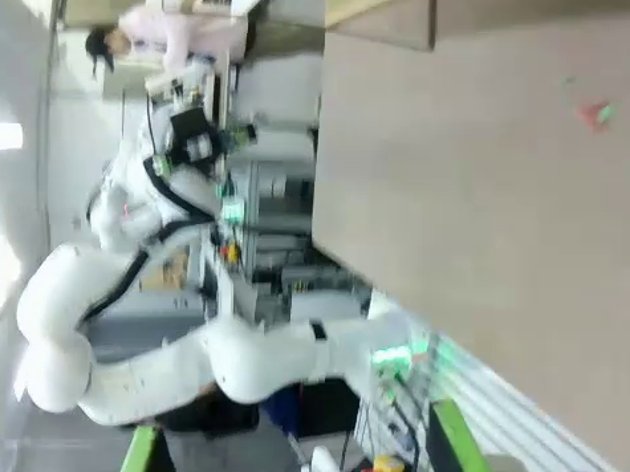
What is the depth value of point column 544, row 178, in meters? Point column 544, row 178 sits about 0.444 m away.
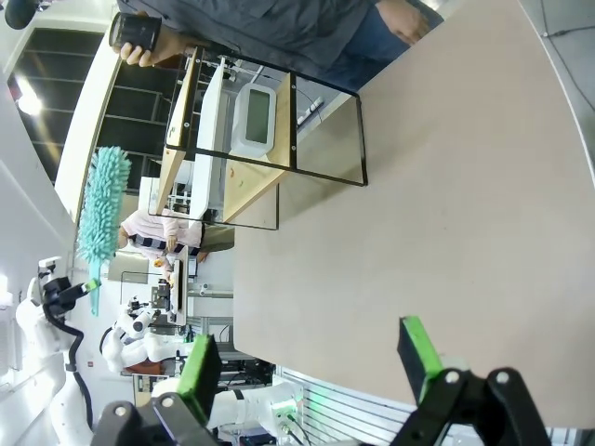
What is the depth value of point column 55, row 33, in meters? Point column 55, row 33 sits about 4.191 m away.
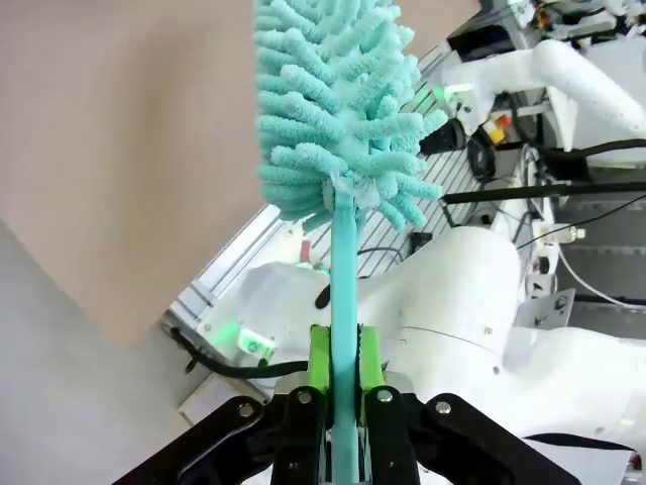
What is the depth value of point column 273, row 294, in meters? Point column 273, row 294 sits about 0.532 m away.
